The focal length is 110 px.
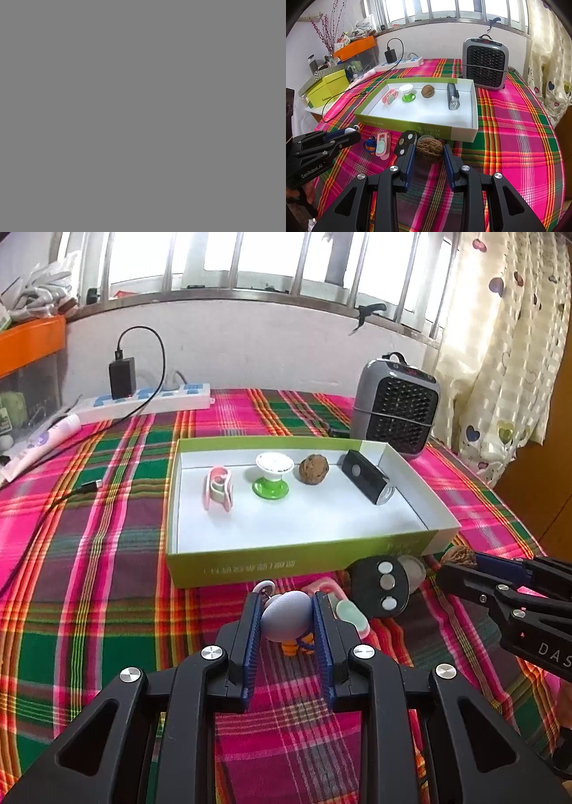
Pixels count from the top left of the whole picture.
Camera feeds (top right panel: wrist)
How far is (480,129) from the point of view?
0.583ft

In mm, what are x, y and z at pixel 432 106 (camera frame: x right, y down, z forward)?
(8, -28, 234)

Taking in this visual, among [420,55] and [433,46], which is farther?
[420,55]

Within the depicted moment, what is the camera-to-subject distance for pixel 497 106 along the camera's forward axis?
0.688ft

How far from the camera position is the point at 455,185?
0.065 metres

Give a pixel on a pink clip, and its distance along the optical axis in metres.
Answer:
(382, 147), 0.154 metres

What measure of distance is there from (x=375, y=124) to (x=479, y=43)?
0.933 feet

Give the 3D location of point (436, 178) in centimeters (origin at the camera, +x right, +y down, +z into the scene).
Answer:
(1.2, 8.1, 13.4)

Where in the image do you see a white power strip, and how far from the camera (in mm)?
(400, 64), 434 mm

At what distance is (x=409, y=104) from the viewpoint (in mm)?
250

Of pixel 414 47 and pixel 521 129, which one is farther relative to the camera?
pixel 414 47

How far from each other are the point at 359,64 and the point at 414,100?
0.496 metres

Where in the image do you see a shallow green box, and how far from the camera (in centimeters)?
[411, 123], 16.4 centimeters

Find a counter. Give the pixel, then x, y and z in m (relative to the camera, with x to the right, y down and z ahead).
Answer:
[509, 135], at (0.146, 0.029, 0.157)

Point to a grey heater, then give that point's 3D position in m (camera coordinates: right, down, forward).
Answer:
[485,64], at (0.132, -0.128, 0.207)

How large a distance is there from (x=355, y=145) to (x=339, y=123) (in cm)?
13.1

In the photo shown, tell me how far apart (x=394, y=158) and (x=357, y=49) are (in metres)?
0.589

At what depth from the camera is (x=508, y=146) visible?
145 mm

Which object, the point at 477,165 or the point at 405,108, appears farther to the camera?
the point at 405,108

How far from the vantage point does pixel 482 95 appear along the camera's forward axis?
0.241 m

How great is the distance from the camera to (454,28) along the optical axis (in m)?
0.399

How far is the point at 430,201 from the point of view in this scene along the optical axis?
11.3 cm
